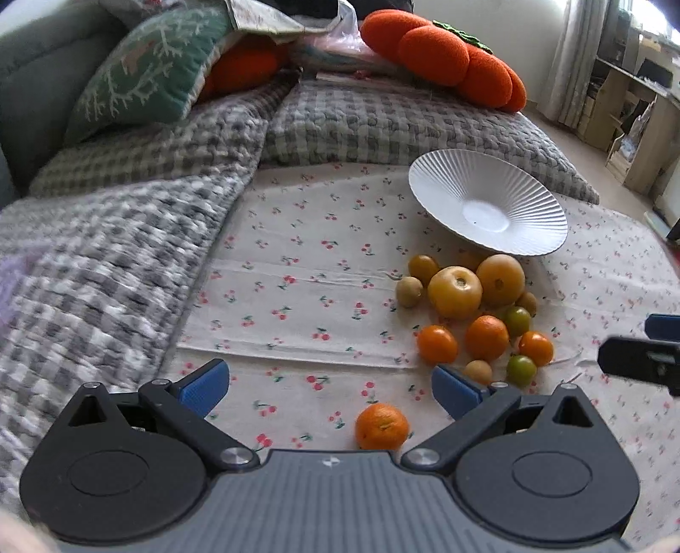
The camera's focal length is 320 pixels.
Depth to point (427, 298), please.
[A] 29.2 centimeters
[B] 42.3 centimeters
[C] 20.1 centimeters
[D] 61.4 centimeters
A
Guess how far the mandarin seen at (381, 426) is from the lens.
[A] 9.1 centimeters
[B] 2.0 centimeters
[C] 19.4 centimeters
[D] 4.3 centimeters
C
farther from camera: point (203, 195) than point (245, 332)?
[A] Yes
[B] No
A
In this picture, how far from the camera is point (471, 329)?
[A] 24.4 centimeters
[B] 13.3 centimeters
A
Identify the one closer to the camera: point (82, 233) or point (356, 435).
[A] point (356, 435)
[B] point (82, 233)
A
Give me the depth of point (503, 337).
[A] 12.7 centimeters
[B] 23.2 centimeters
B
